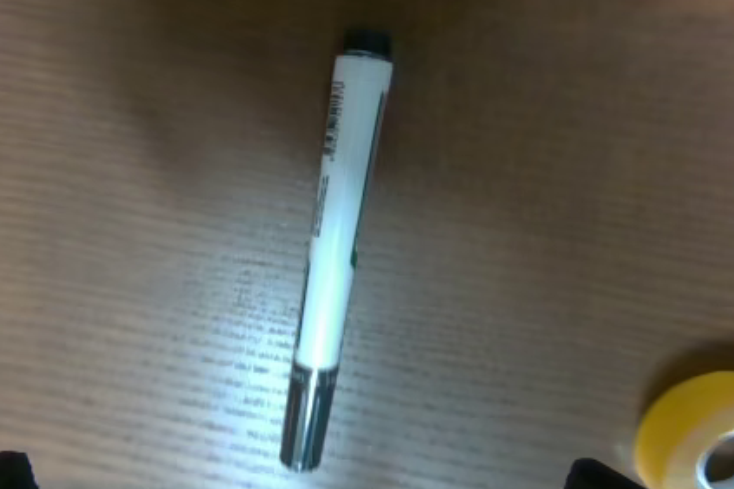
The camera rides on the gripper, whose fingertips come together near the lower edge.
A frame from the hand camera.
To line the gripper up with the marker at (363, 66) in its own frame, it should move 20 millimetres right and 59 millimetres up.
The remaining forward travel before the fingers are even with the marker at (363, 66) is 93 millimetres.
